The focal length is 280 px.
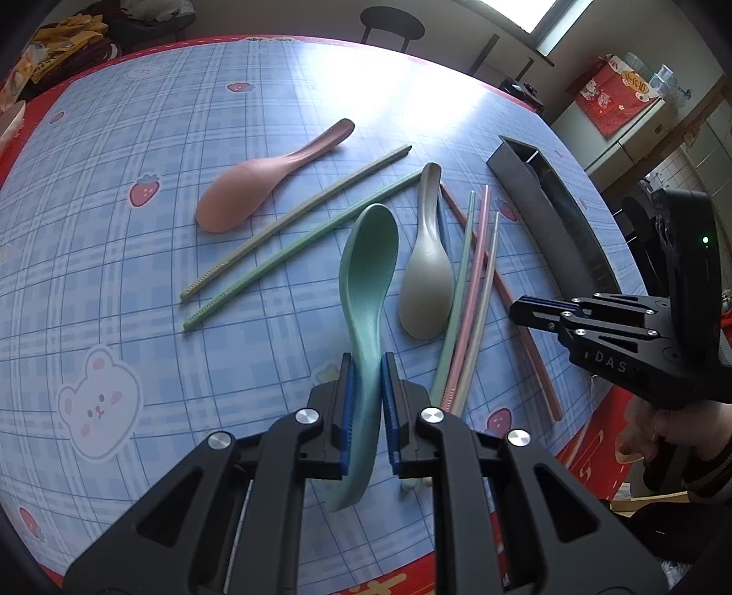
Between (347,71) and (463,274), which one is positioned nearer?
(463,274)

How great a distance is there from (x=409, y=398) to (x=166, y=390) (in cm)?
11.5

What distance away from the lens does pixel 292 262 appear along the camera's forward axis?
0.517ft

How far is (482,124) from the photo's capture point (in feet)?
1.128

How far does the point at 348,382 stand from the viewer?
3.88 inches

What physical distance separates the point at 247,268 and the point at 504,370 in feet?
0.593

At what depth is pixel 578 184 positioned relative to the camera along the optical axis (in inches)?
16.71

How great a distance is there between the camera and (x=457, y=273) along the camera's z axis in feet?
0.645

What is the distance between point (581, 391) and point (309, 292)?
261 mm

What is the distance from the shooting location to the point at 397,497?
0.123 m

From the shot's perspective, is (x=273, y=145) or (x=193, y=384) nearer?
(x=193, y=384)

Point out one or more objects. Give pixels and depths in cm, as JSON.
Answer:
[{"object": "pink spoon", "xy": [269, 178], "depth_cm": 15.7}, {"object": "teal spoon", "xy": [368, 256], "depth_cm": 14.1}, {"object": "round table", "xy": [137, 283], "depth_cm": 12.0}]

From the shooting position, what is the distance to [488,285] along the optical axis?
193 mm

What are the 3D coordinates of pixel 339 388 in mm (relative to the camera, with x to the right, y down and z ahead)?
(-9, 33, 93)

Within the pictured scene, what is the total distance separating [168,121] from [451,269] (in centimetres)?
26.7

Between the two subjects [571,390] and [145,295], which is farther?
[571,390]

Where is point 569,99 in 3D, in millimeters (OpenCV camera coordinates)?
(1441, -1372, 1228)

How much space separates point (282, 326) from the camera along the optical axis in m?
0.142
